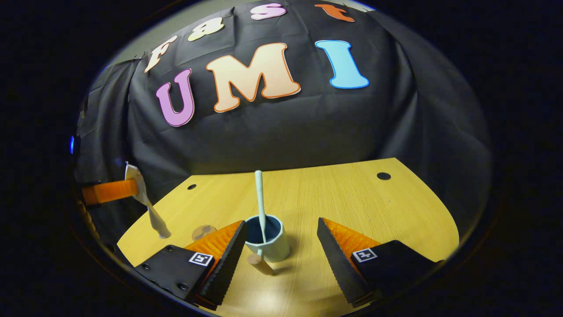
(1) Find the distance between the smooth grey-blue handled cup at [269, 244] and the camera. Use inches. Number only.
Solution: 6.6
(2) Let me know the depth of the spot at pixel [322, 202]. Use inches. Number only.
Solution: 14.1
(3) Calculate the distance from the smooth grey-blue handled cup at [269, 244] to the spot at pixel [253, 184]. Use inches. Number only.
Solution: 14.7
